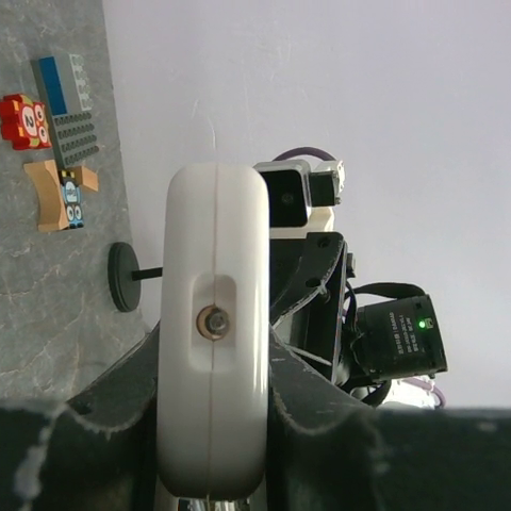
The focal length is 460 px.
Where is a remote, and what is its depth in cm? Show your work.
Location: (214, 277)
Opposite edges: (160, 329), (269, 332)
Size in the image = √((269 - 160)² + (332 - 329)²) = 109 px
Physical size ≈ 1.7 cm
Depth = focal length · physical size / size in the image = 460 · 1.7 / 109 = 7.2 cm
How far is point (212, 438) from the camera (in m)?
0.07
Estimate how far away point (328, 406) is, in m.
0.07
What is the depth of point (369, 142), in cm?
84.9
